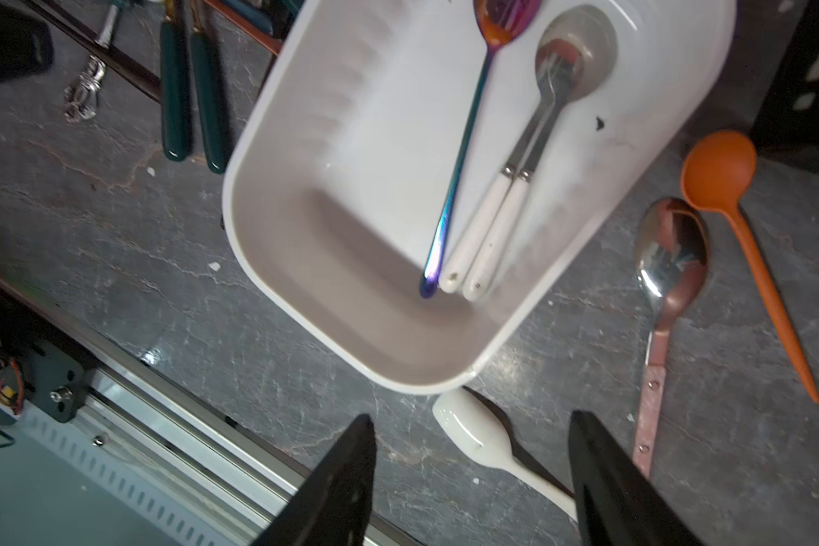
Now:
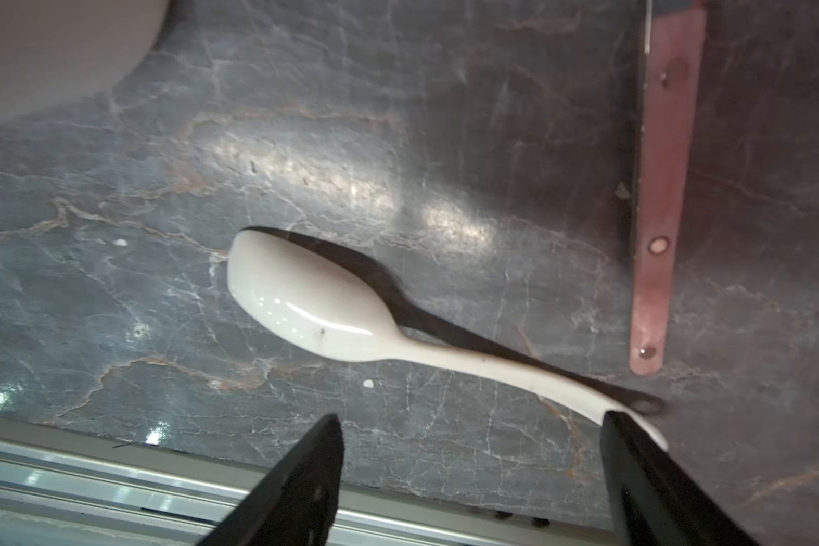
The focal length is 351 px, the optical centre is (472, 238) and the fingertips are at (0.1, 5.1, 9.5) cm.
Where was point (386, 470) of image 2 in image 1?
out of view
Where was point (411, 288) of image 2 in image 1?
[519, 433]
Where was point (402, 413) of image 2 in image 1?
[487, 506]
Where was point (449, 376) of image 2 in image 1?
[523, 489]
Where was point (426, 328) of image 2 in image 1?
[519, 457]
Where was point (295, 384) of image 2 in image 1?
[435, 469]
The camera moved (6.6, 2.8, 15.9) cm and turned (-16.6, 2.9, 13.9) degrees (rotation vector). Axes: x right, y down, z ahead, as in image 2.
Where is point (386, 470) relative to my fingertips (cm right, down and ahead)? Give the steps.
Match in image 1: out of view, so can't triangulate
Estimated depth ≈ 18.5 cm
Right of the camera ≈ -4.5 cm
Down from the camera ≈ 11.4 cm
Offset = (right, down, depth) - fingertips = (-4.5, 11.4, 18.5) - (0.1, 5.1, 9.5) = (-4.6, 6.3, 9.0) cm
If I closed now, would that point be between the fingertips? no
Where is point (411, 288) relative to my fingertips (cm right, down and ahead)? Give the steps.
Match in image 1: (519, 433)
Lens distortion: small
Corrected for the turn = (519, 433) rotated by (16.6, -2.9, -13.9) degrees = (526, 303)
Parallax in x = 526 - 411 = 115 px
Pixels from centre = 526 - 472 = 54 px
Depth = (focal length * move right - pixels from centre * move ahead) / parallax = (351 * 6.6 - 54 * 15.9) / 115 = (2316.6 - 858.6) / 115 = 1458 / 115 = 12.7 cm
Right of the camera = (x - centre x) * depth / focal length = (411 - 472) * 12.7 / 351 = -2.2 cm
Down from the camera = (y - centre y) * depth / focal length = (288 - 238) * 12.7 / 351 = 1.8 cm
Offset = (right, down, depth) - fingertips = (-2.2, 1.8, 12.7) - (0.1, 5.1, 9.5) = (-2.3, -3.3, 3.2) cm
If I closed now, would that point be between the fingertips? no
